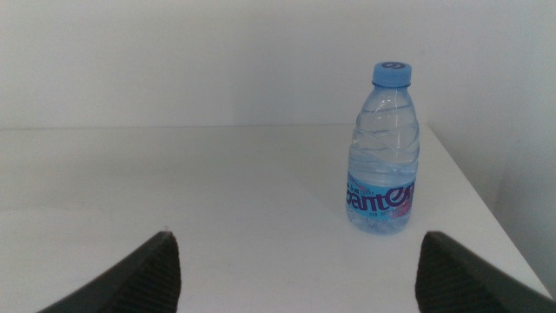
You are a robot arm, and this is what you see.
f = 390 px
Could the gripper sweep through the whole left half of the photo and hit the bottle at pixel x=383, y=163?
no
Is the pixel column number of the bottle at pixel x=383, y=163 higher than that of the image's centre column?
yes
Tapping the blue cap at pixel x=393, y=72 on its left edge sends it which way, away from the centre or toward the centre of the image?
away from the centre
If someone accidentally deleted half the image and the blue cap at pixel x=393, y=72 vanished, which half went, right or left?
right
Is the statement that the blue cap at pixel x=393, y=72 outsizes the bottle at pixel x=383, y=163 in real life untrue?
yes
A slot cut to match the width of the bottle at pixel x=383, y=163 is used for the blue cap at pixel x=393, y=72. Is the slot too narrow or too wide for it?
too wide
